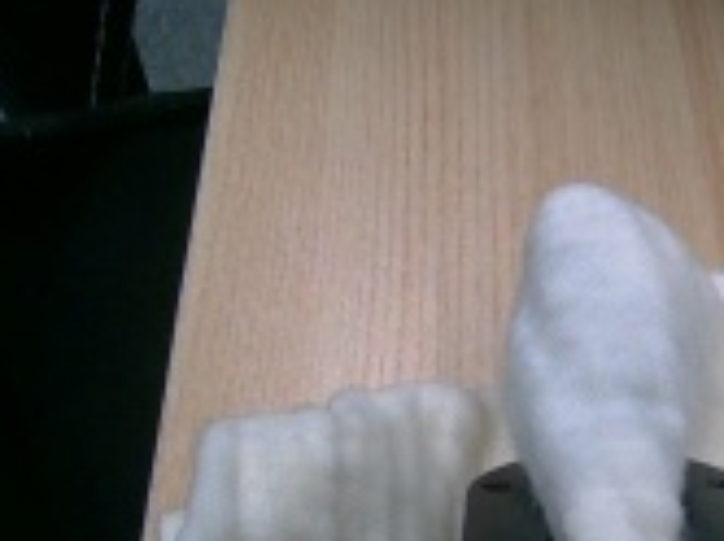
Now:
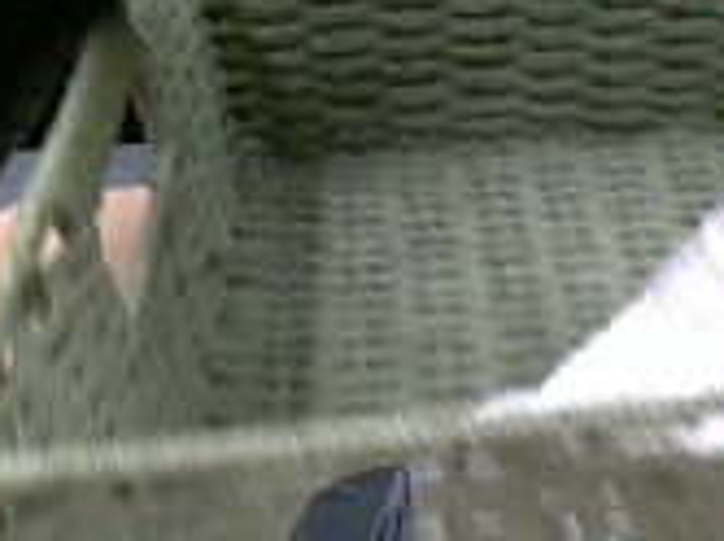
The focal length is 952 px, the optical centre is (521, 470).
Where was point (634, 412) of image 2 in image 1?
out of view
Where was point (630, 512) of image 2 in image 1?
out of view
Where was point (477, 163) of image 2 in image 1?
out of view
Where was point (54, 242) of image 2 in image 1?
out of view
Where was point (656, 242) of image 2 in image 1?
out of view
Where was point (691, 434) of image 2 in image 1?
out of view
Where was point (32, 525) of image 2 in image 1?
out of view
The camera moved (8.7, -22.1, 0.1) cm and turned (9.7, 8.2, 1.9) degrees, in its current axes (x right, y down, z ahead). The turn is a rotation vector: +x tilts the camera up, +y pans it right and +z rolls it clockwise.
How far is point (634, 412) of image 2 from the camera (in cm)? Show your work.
Match in image 1: out of view, so can't triangulate
Depth by eye ≈ 16.3 cm
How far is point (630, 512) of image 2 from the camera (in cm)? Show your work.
Match in image 1: out of view, so can't triangulate
Depth by eye ≈ 18.3 cm
